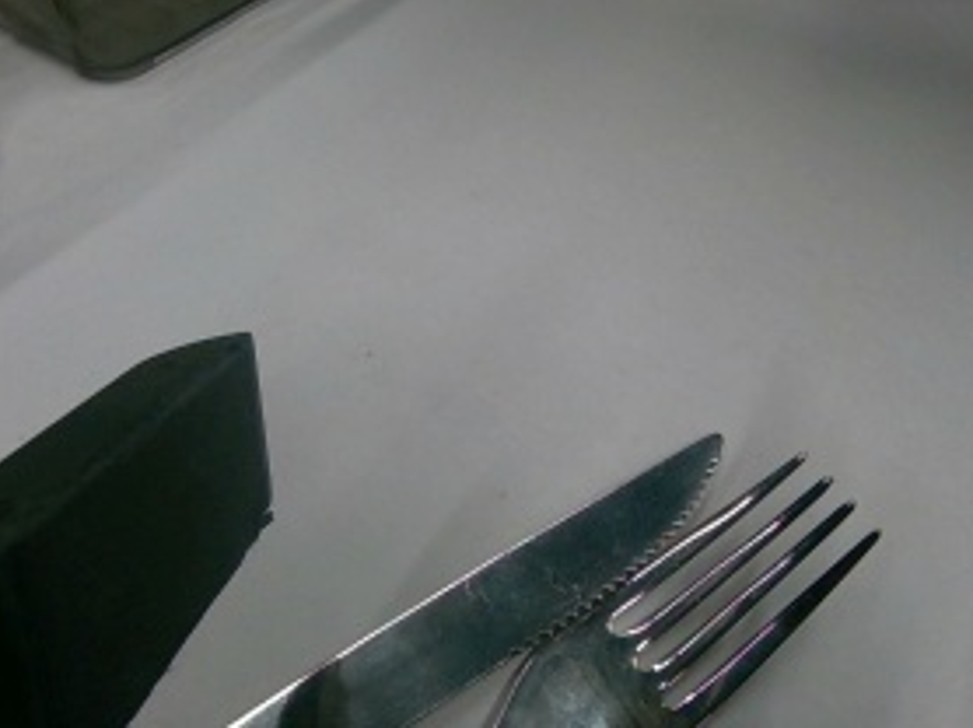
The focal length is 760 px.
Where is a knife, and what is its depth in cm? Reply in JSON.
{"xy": [516, 600], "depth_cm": 12.3}
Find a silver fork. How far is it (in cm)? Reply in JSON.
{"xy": [593, 684], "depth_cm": 11.8}
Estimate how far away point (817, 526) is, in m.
0.14
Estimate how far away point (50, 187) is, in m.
0.17
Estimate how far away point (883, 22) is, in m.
0.27
